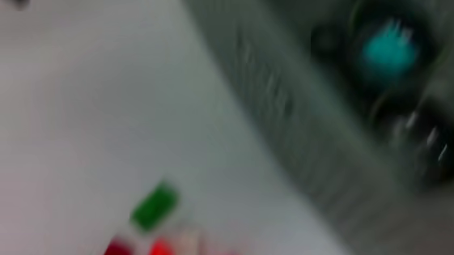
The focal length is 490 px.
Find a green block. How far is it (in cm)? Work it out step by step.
Pixel: (160, 202)
Edge pixels: (137, 225), (173, 189)
Size in pixels = sqrt((173 - 137)**2 + (225 - 189)**2) = 51 px
Actual size ~ 3.4 cm
Distance from the camera = focal length * actual size / size in pixels = 490 * 3.4 / 51 = 32.7 cm
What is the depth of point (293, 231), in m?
0.341
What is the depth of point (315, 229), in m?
0.343
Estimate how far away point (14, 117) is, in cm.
36.2
